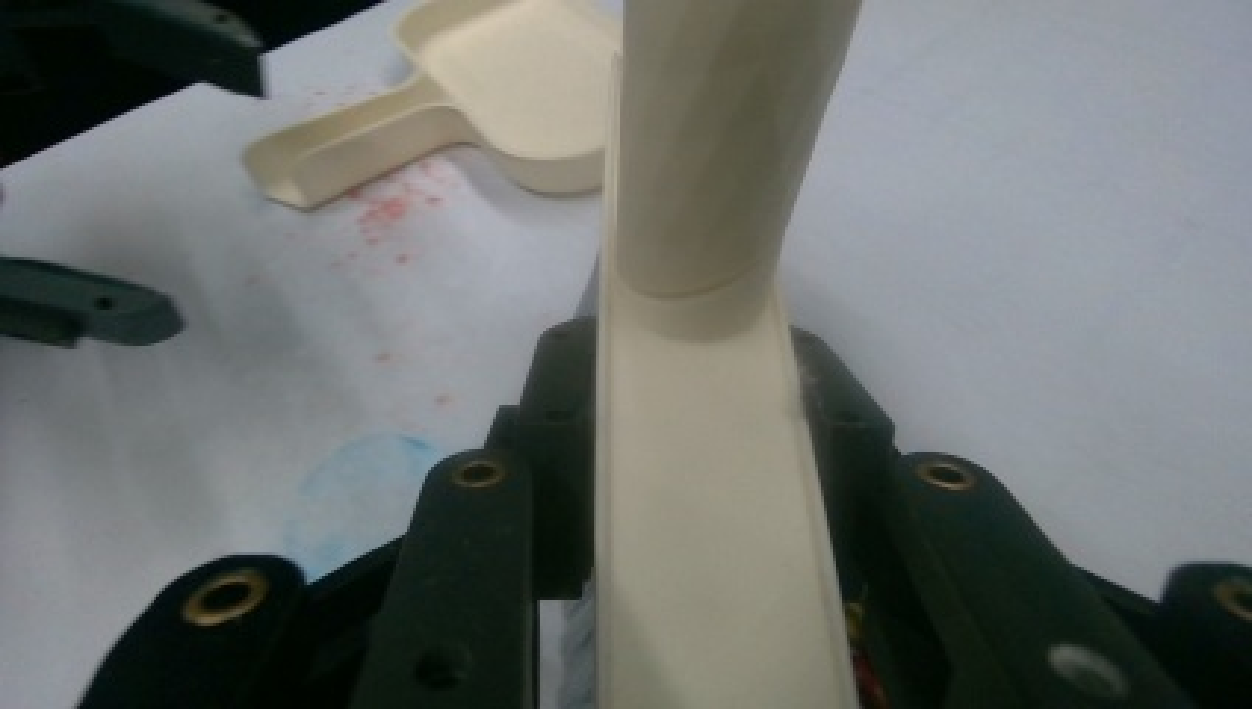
### The handle at column 311, row 161 width, in mm? Say it as you would aloud.
Thirty millimetres.

### how big is the handle at column 311, row 161 lengthwise
I need it in mm. Say it as you would aloud.
Eighty-four millimetres.

### what depth is the handle at column 311, row 161 at
I need it in mm. Say it as you would aloud.
Two hundred forty-eight millimetres.

